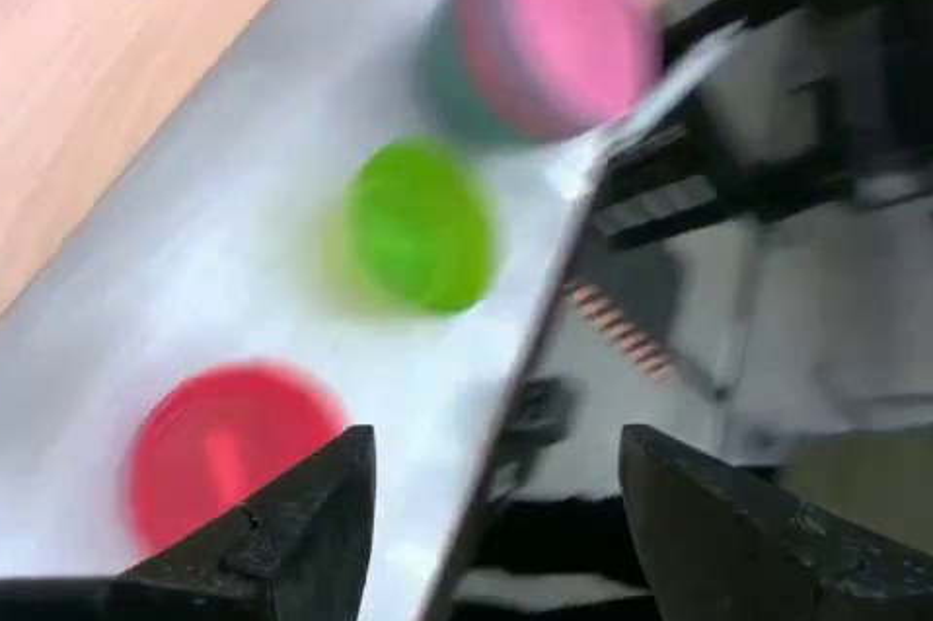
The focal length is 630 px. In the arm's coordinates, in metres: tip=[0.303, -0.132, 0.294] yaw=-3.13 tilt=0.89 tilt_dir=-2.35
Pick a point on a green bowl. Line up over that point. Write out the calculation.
Green bowl: at (421, 220)
Spot straight below the gripper: (89, 480)
Offset right in the picture ≈ 0.200 m
Offset up in the picture ≈ 0.195 m
Picture right, in the arm's axes = (cos(yaw), sin(yaw)) = (cos(-3.13), sin(-3.13)) = (-1.000, -0.012)
Picture up, in the arm's axes = (-sin(yaw), cos(yaw)) = (0.012, -1.000)
Move = offset right · picture right + offset up · picture up = 0.200 · (-1.000, -0.012) + 0.195 · (0.012, -1.000) = (-0.198, -0.197) m
Goal = tip + move = (0.303, -0.132) + (-0.198, -0.197) = (0.105, -0.329) m
Distance to move = √((-0.198)² + (-0.197)²) = 0.279 m
Already lined up (within 0.02 m)? 0.279 ≥ 0.02, so no
